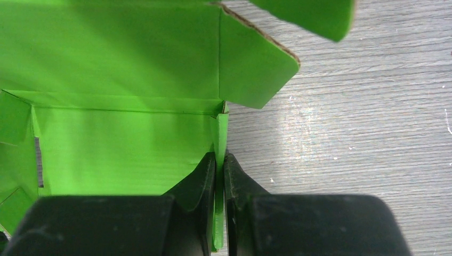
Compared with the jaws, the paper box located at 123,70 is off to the left.
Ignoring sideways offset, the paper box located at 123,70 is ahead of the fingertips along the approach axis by 0.005 metres.
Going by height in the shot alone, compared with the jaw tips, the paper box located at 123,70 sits higher.
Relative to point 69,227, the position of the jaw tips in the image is higher.
